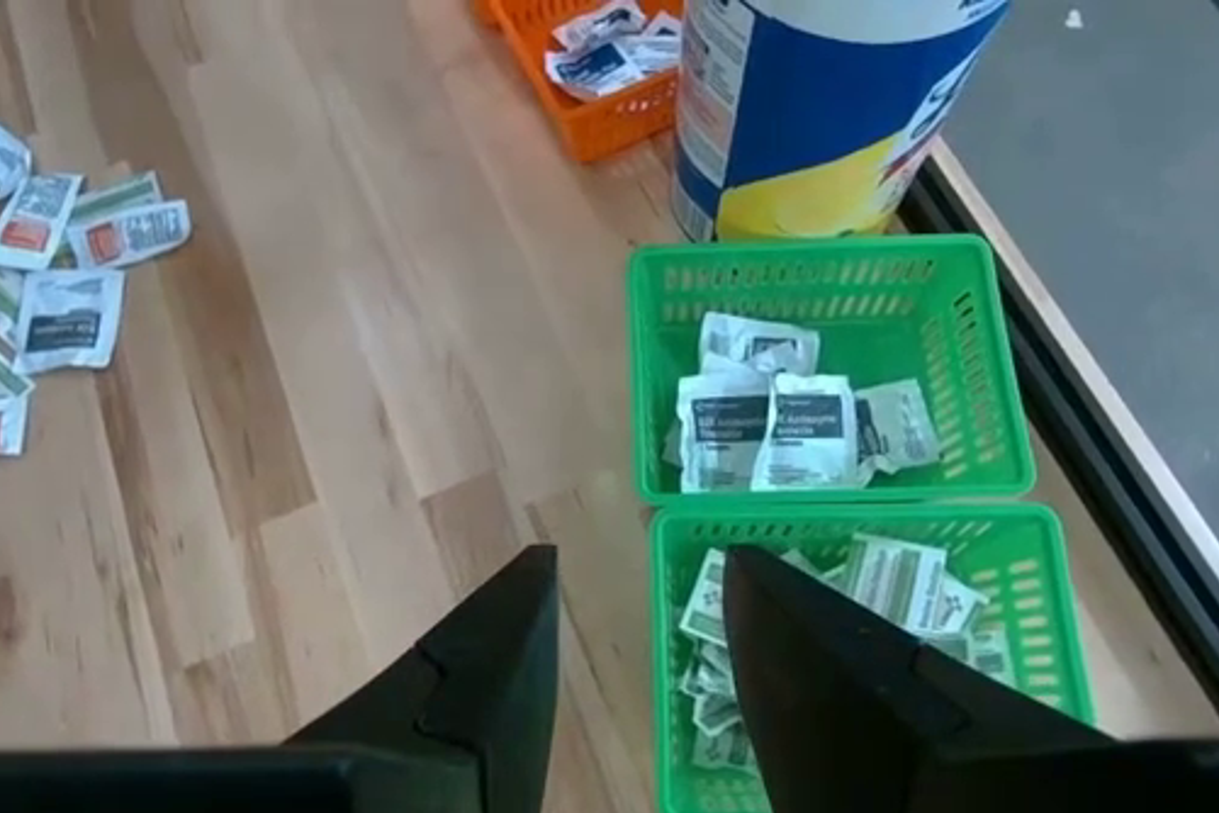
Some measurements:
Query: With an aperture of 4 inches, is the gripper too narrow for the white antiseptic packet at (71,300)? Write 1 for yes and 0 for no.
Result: 0
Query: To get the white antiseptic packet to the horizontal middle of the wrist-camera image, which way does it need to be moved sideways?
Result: right
